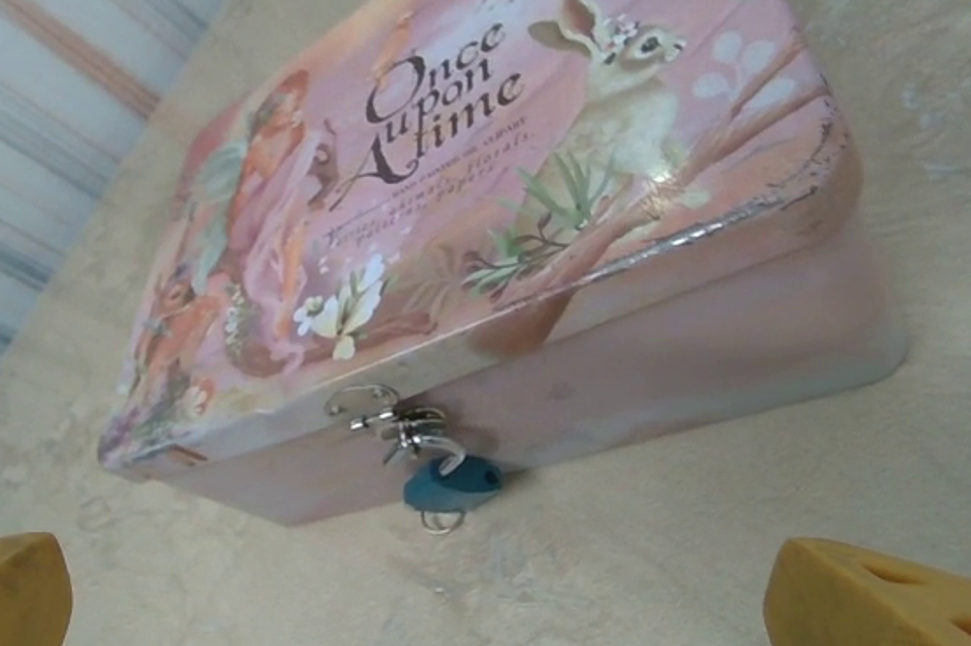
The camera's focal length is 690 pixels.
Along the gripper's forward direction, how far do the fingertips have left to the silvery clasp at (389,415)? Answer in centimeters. 8.4 cm.
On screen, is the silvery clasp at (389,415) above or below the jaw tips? Above.
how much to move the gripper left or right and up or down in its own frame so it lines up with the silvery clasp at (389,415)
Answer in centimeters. Left 0.7 cm and down 3.3 cm.
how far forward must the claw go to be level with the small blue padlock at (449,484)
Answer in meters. 0.100 m.
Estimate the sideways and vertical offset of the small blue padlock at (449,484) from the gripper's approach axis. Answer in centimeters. Right 1.0 cm and down 7.0 cm.
